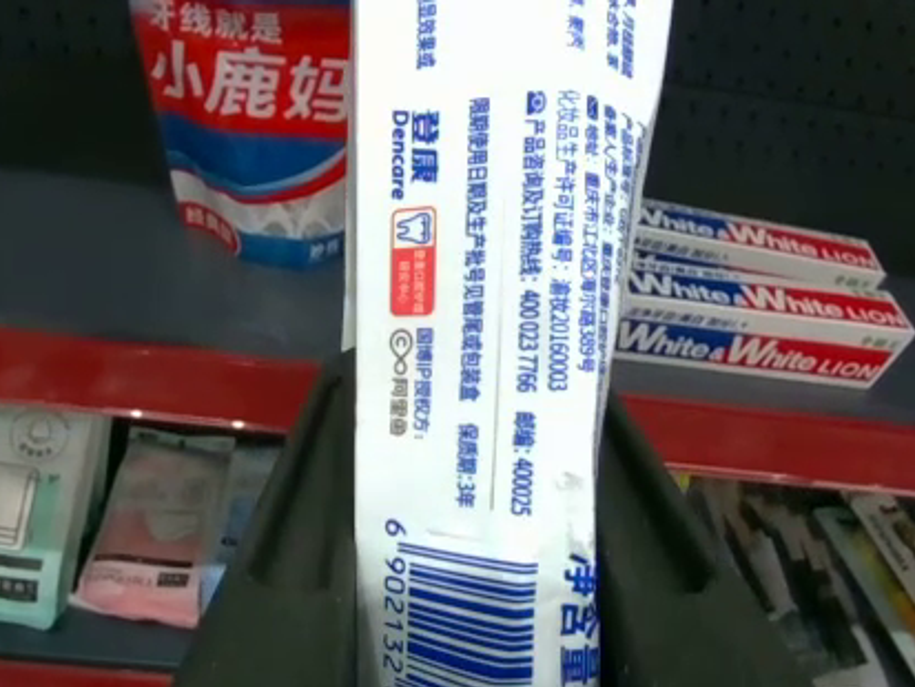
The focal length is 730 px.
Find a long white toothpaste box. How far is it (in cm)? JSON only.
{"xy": [718, 320], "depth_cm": 37.5}
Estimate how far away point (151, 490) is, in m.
0.76
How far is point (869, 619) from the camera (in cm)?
77.0
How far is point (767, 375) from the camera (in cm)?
39.9
